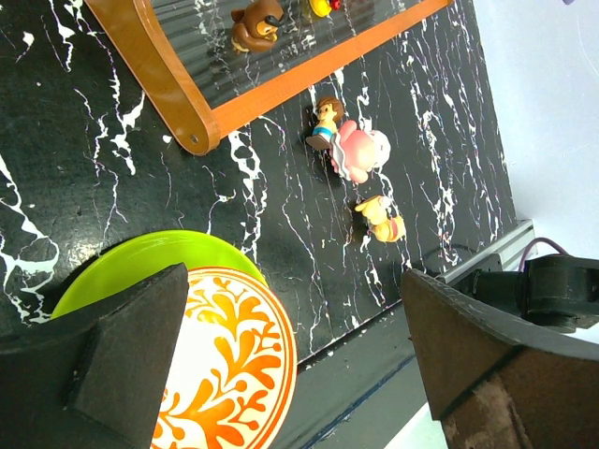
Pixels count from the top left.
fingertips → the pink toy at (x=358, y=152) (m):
0.22
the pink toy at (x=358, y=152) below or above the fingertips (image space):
above
